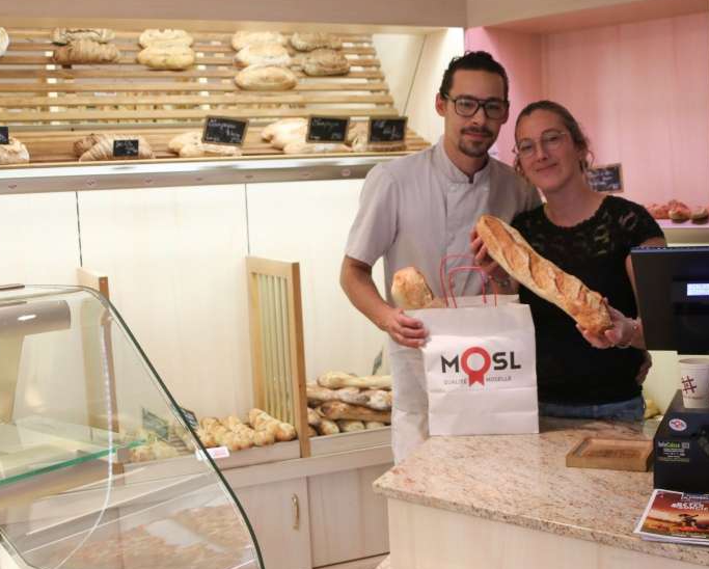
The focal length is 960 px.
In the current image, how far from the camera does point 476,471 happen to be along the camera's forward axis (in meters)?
2.03

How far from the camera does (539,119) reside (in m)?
2.52

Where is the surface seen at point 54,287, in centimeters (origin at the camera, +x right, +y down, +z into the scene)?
(-56, 0, 177)

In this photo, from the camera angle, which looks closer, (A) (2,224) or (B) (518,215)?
(B) (518,215)

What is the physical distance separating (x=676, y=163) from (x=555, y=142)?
6.00ft

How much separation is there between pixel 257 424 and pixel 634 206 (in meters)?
1.71

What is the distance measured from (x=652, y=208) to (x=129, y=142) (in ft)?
7.09

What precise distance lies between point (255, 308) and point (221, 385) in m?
0.35

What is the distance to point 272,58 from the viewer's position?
3771mm

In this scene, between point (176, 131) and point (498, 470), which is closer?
point (498, 470)

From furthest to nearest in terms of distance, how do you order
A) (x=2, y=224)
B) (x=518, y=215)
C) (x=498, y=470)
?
1. (x=2, y=224)
2. (x=518, y=215)
3. (x=498, y=470)

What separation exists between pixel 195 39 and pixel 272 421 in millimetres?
1545

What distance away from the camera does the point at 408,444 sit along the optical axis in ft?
9.59

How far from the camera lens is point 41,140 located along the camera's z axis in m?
3.41

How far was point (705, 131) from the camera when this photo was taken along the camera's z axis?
13.2 feet

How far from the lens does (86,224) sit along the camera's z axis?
12.0 feet

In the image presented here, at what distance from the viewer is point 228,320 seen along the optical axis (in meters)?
3.92

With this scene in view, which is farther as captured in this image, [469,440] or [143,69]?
[143,69]

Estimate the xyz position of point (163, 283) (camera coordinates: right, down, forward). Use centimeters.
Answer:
(-76, 0, 382)

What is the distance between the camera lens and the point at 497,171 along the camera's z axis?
115 inches

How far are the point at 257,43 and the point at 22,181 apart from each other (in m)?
1.17

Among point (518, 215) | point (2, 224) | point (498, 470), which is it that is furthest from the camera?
point (2, 224)

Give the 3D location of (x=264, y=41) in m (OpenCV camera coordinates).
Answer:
(-0.36, -0.97, 3.80)
